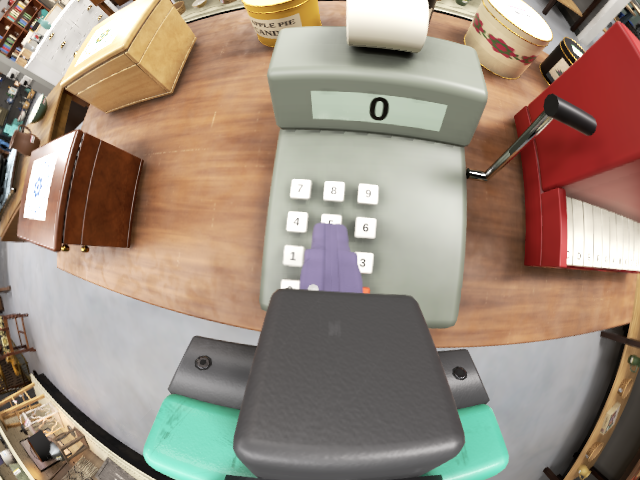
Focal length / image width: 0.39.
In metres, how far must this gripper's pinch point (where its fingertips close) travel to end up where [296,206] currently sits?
0.071

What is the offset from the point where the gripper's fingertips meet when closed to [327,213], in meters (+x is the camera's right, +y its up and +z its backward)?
(0.000, 0.020, -0.056)

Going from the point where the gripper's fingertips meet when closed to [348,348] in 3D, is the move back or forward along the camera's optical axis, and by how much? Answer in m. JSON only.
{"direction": "back", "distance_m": 0.131}

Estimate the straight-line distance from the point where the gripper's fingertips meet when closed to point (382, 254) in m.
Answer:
0.071

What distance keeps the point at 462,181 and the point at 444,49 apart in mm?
131

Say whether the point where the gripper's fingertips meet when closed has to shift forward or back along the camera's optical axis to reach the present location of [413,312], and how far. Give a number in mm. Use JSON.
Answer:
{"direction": "back", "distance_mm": 123}

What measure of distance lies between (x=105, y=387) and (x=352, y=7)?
2.521 meters

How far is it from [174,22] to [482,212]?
1.815ft

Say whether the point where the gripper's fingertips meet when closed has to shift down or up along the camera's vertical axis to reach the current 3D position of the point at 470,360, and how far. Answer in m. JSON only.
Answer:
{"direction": "down", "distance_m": 0.038}

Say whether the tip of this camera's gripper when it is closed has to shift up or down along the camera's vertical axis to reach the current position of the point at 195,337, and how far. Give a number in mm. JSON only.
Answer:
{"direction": "down", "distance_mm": 31}

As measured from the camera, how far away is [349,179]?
0.225 metres

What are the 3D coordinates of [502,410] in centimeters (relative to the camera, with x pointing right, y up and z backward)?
(110.9, -103.6, -97.8)

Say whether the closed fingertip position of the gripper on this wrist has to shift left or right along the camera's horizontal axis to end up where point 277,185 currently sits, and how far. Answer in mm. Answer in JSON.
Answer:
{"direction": "left", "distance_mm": 47}

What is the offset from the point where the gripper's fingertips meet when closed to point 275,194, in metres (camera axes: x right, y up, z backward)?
(-0.049, 0.039, -0.063)

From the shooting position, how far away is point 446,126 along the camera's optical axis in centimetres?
19.6

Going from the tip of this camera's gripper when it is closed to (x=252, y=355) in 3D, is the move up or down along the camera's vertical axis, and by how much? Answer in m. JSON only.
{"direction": "down", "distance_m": 0.033}

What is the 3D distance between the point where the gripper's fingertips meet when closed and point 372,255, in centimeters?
5.8

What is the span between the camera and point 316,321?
4.2cm

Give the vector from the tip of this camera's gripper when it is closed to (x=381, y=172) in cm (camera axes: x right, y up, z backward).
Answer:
(5.1, 5.9, -5.3)

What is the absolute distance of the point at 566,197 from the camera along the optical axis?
0.643 ft
